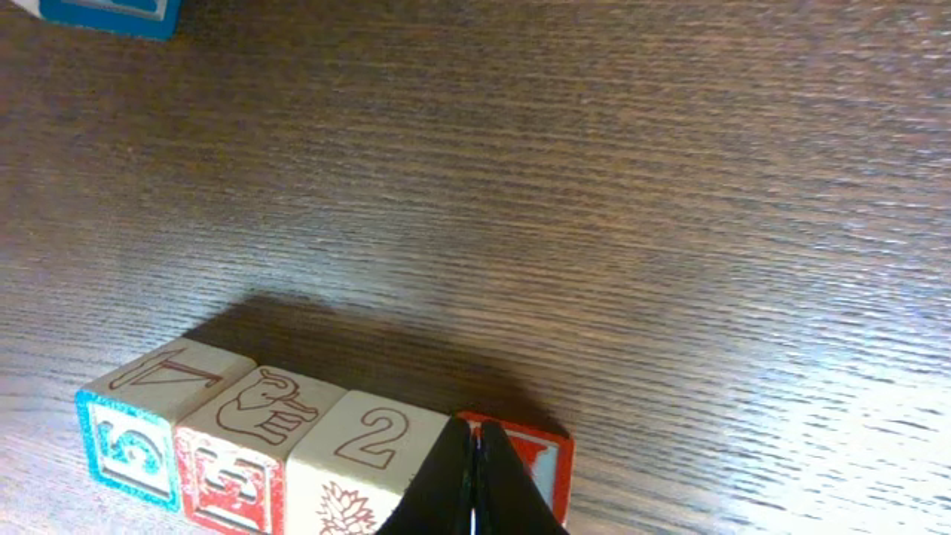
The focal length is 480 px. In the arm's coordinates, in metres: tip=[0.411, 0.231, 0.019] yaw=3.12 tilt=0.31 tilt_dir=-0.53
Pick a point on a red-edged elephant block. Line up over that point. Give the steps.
Red-edged elephant block: at (244, 445)
Where the gripper would land: (499, 380)
Gap right in the picture ≈ -0.051 m
Gap up in the picture ≈ -0.008 m
Picture right, in the arm's axes = (cos(yaw), sin(yaw)) = (cos(3.12), sin(3.12)) = (-1.000, 0.022)
Picture up, in the arm's axes = (-sin(yaw), cos(yaw)) = (-0.022, -1.000)
Move = gap right * picture right + gap up * picture up = -0.051 * (-1.000, 0.022) + (-0.008) * (-0.022, -1.000) = (0.051, 0.007) m
New position = tip + move = (0.411, 0.231) + (0.051, 0.007) = (0.462, 0.238) m
Length of the move = sqrt(0.051^2 + 0.007^2) = 0.051 m
Lined up already (within 0.02 m)? 0.051 >= 0.02, so no
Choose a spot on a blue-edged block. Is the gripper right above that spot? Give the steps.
Blue-edged block: at (128, 437)
Where the gripper would land: (499, 380)
Gap right in the picture ≈ -0.086 m
Gap up in the picture ≈ -0.013 m
Picture right, in the arm's axes = (cos(yaw), sin(yaw)) = (cos(3.12), sin(3.12)) = (-1.000, 0.022)
Picture up, in the arm's axes = (-sin(yaw), cos(yaw)) = (-0.022, -1.000)
Move = gap right * picture right + gap up * picture up = -0.086 * (-1.000, 0.022) + (-0.013) * (-0.022, -1.000) = (0.086, 0.011) m
New position = tip + move = (0.411, 0.231) + (0.086, 0.011) = (0.497, 0.242) m
Length of the move = sqrt(0.086^2 + 0.011^2) = 0.087 m
Lined up (within 0.02 m)? 0.087 >= 0.02, so no
